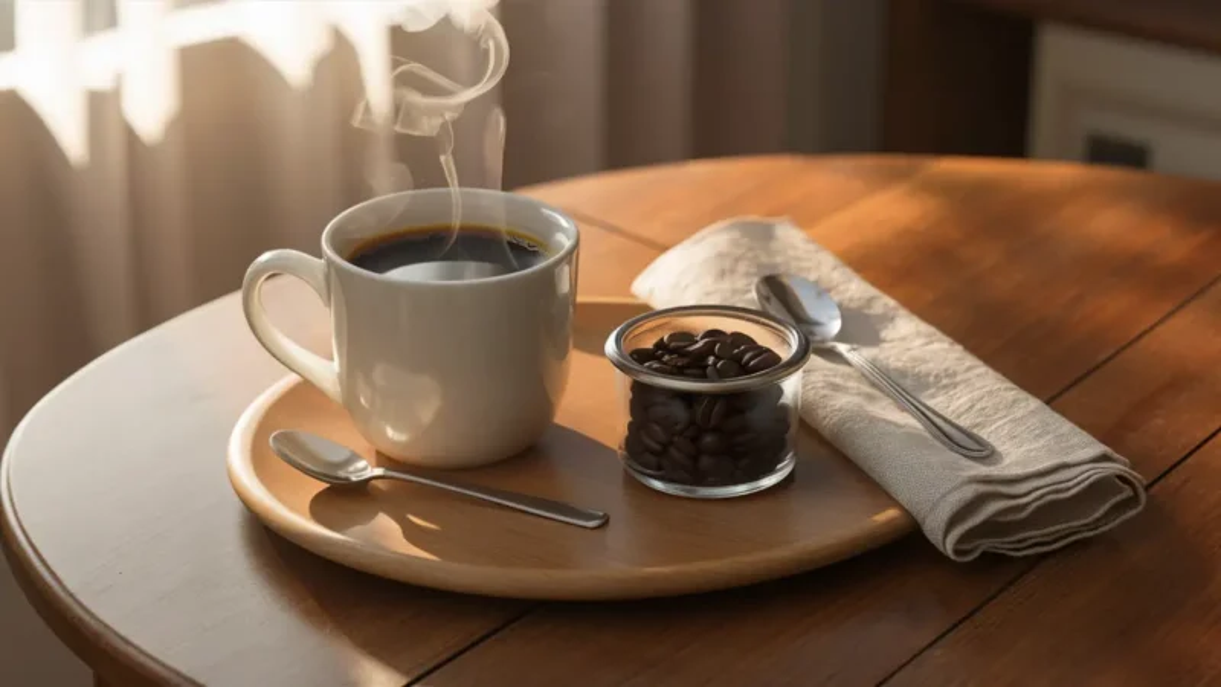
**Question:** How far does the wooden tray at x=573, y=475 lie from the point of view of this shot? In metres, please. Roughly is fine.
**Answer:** 0.97 metres

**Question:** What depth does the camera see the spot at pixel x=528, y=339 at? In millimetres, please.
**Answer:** 956 millimetres

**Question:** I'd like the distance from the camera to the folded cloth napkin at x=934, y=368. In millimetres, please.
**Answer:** 1039 millimetres

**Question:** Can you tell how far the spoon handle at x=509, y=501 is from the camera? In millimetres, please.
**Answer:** 940 millimetres

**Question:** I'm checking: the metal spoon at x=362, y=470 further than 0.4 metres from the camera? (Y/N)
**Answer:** Y

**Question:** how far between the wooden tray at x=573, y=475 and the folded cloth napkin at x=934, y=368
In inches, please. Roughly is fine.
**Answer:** 7 inches

